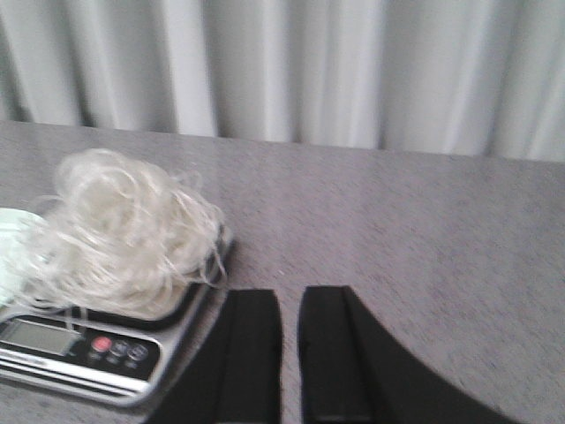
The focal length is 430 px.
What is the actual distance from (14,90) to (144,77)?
251 mm

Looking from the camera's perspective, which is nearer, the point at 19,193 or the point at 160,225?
the point at 160,225

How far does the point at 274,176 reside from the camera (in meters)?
0.61

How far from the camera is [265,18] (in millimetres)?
612

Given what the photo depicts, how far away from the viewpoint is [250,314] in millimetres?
94

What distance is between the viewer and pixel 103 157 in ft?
1.20

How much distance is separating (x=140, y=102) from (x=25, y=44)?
0.614 feet

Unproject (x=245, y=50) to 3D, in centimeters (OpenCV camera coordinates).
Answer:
(-5.2, -23.2, 67.1)

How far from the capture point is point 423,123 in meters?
0.68

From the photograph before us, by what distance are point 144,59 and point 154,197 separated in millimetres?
415

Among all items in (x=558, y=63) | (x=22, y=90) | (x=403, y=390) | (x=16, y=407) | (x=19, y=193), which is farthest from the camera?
(x=22, y=90)

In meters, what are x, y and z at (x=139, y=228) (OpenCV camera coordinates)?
(-0.113, 0.021, 0.352)

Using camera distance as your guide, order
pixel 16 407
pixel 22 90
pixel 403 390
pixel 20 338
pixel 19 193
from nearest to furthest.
1. pixel 403 390
2. pixel 16 407
3. pixel 20 338
4. pixel 19 193
5. pixel 22 90

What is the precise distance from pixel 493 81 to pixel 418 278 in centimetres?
35.4

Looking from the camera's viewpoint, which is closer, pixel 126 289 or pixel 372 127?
pixel 126 289

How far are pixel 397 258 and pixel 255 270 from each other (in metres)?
0.15

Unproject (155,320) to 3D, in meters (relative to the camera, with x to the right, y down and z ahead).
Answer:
(-0.096, 0.091, 0.338)

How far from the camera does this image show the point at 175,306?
1.137 ft

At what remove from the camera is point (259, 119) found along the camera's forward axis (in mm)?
719

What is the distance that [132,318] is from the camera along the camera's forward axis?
1.117ft

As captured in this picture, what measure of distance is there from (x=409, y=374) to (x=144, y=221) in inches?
12.31

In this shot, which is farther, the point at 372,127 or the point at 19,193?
the point at 372,127

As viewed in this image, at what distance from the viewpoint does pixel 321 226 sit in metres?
0.51
